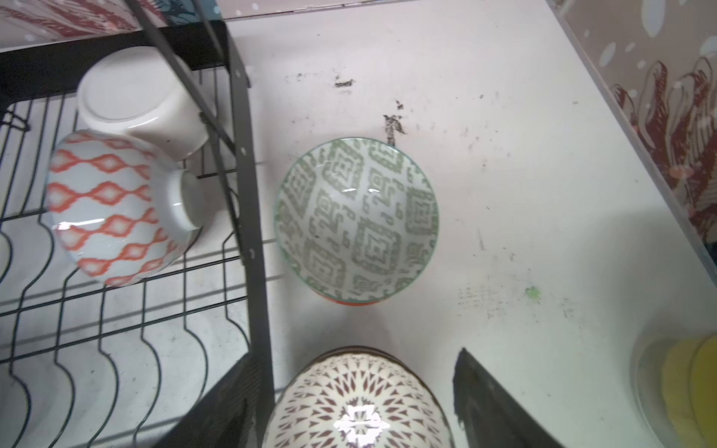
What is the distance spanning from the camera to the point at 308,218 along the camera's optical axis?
21.4cm

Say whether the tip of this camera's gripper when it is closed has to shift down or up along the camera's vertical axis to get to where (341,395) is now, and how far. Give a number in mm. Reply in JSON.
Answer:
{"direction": "down", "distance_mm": 75}

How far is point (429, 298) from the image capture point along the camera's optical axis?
0.813 ft

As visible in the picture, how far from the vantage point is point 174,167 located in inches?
8.22

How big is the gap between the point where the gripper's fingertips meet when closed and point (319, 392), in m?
0.118

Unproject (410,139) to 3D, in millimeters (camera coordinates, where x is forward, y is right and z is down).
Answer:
(308, 65, -92)

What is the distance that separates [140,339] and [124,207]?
132 mm

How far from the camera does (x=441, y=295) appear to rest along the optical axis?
0.815 feet

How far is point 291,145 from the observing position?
305 millimetres

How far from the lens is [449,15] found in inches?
15.09

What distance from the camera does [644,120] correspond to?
1.162 ft

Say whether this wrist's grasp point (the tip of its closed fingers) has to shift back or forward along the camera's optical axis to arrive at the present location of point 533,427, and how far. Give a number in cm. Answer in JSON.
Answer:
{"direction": "back", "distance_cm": 3.3}

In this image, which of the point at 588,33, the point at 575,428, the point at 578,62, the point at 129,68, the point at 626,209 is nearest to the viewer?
the point at 575,428

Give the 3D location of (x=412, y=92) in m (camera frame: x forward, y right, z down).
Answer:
(0.333, 0.074, -0.158)

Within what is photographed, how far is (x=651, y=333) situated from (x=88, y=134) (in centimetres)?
49.6

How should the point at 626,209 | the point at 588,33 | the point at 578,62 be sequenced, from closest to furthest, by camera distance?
the point at 626,209 < the point at 578,62 < the point at 588,33

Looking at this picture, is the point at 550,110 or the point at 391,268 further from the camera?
the point at 550,110

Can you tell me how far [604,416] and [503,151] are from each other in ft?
0.833

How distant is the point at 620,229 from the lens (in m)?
0.270

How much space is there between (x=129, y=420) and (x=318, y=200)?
0.233 meters

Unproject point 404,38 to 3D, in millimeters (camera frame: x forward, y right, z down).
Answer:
(366, 70, -247)

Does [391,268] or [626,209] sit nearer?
[391,268]

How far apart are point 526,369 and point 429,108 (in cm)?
28.4

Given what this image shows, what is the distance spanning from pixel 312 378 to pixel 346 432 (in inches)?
2.17

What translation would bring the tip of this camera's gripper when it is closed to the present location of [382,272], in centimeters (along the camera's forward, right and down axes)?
(10.8, 2.1, -1.1)

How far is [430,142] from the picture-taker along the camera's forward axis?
0.307 meters

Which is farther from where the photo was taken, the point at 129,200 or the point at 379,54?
the point at 379,54
